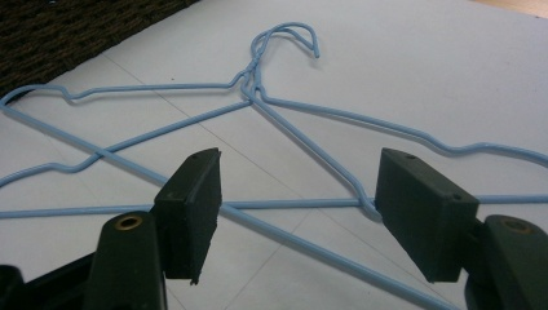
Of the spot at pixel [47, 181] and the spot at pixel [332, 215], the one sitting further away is the spot at pixel [47, 181].
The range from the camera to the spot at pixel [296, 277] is 15.5cm.
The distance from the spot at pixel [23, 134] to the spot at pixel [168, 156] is 13.9cm.
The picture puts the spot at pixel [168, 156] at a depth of 21.3cm.
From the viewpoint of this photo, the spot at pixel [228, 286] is 15.6cm away.
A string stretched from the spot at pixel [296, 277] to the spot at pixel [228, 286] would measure 3.8cm.
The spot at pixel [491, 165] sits 18.5cm from the camera.
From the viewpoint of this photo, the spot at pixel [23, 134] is 24.0cm away.
